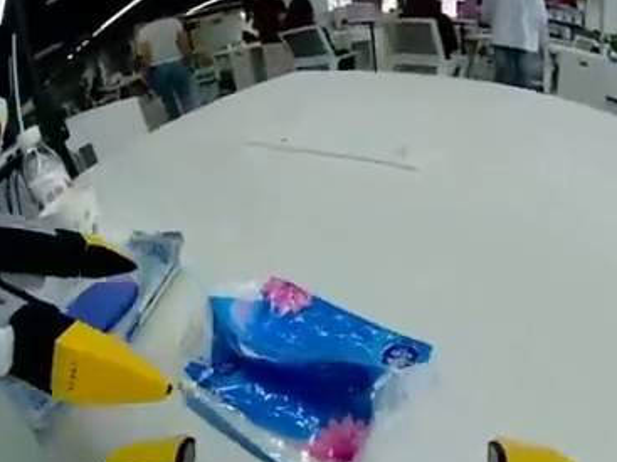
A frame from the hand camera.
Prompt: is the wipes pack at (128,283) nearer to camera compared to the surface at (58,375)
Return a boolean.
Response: false

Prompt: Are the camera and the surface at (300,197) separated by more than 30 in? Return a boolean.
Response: false

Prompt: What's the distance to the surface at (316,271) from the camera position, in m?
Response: 0.282 m, roughly.

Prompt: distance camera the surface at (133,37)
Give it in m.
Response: I'd estimate 4.805 m.

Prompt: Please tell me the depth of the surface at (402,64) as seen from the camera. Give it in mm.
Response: Maybe 2364 mm.

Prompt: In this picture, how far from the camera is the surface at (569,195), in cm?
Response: Close to 31.9 cm.

